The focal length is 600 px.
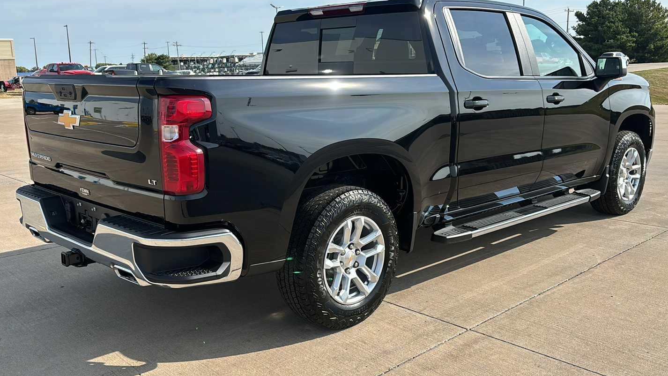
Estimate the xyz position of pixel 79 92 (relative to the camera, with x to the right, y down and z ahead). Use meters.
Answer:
(-1.39, -0.52, 3.26)

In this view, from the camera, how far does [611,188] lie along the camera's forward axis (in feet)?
19.2

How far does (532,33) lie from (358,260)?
2569mm

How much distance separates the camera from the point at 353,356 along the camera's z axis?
3203mm

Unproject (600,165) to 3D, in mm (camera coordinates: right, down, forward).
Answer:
(2470, -207, 5622)

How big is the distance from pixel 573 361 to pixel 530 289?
103 centimetres

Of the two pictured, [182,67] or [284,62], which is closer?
[284,62]

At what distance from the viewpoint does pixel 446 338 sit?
3378 mm

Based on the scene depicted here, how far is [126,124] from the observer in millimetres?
2983

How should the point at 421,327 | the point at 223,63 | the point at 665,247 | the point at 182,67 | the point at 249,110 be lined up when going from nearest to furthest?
the point at 249,110 < the point at 421,327 < the point at 665,247 < the point at 223,63 < the point at 182,67

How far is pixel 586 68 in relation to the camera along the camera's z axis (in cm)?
535

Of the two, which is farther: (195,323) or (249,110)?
(195,323)

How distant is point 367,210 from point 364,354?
816mm

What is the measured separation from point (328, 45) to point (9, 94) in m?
43.2

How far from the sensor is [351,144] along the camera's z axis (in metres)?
3.41

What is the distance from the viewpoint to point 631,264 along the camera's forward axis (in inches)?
181

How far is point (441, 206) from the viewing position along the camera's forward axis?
416 centimetres

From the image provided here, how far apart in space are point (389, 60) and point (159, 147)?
198cm

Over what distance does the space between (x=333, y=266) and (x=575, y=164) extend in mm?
2810

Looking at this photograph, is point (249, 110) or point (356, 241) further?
point (356, 241)

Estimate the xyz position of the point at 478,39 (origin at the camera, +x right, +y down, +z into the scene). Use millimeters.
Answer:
(1054, -1085, 4402)

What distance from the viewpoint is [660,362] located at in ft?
10.1

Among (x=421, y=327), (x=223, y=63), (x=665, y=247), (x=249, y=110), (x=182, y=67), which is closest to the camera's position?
(x=249, y=110)
